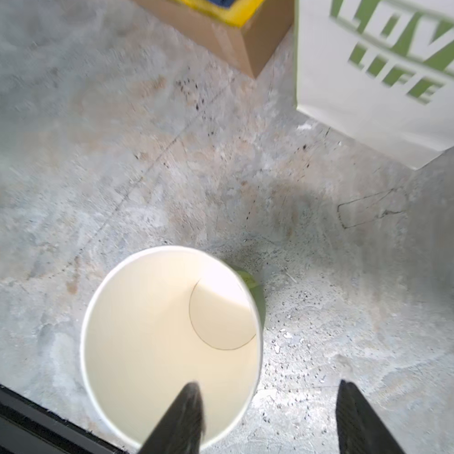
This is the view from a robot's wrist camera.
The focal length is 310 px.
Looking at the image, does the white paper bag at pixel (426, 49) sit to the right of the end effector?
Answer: yes
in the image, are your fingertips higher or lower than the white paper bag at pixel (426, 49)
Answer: lower
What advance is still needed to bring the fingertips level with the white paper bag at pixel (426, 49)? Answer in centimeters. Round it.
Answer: 8
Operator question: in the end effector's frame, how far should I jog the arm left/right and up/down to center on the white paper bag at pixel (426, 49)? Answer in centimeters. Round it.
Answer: right: 7; up: 9
